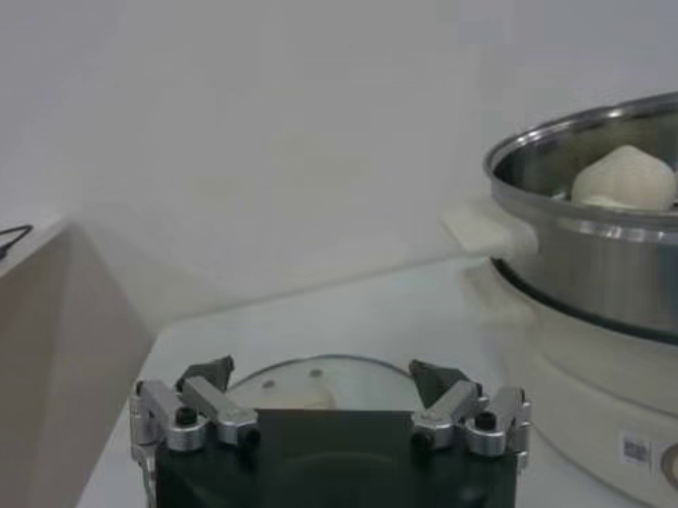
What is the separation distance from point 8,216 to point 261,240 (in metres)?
0.368

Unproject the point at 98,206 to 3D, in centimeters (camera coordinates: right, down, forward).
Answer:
(-34.5, -6.9, 62.7)

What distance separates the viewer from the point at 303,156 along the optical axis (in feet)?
2.037

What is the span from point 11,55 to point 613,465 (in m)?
0.751

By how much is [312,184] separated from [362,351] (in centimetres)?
24.3

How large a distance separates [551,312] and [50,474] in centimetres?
93.2

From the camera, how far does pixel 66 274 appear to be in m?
0.662

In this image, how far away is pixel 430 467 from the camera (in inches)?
5.40

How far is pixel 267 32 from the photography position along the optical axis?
1.814ft

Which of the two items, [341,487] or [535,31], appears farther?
[535,31]

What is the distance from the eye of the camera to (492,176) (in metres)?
0.334

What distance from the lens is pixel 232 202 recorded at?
0.639 metres

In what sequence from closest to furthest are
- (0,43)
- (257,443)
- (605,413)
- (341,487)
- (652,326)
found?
(341,487) < (257,443) < (652,326) < (605,413) < (0,43)

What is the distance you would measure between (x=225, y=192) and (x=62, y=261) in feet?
0.903

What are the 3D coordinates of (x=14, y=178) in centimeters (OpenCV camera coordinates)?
(-45.5, -10.6, 60.1)

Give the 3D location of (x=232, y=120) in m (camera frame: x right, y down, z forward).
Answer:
(-0.142, -0.177, 0.595)

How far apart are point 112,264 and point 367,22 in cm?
49.2

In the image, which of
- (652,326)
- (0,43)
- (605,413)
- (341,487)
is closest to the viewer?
(341,487)

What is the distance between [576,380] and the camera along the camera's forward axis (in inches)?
12.63

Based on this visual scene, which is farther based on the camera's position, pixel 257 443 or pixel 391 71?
pixel 391 71

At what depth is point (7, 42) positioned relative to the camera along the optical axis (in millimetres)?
534

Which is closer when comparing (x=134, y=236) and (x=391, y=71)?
(x=391, y=71)

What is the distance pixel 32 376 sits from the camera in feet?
2.377
